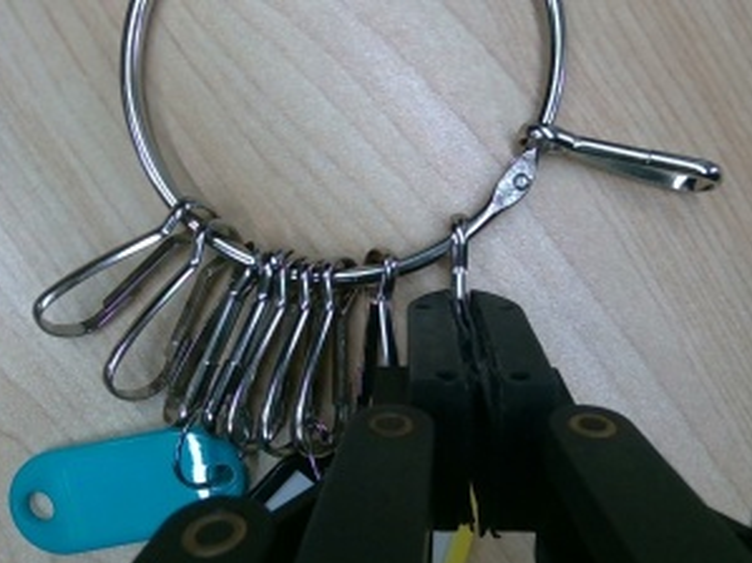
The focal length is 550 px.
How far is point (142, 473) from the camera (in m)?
0.106
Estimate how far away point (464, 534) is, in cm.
11.2
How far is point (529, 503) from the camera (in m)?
0.079
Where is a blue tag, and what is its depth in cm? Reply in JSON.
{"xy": [99, 491], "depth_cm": 10.6}
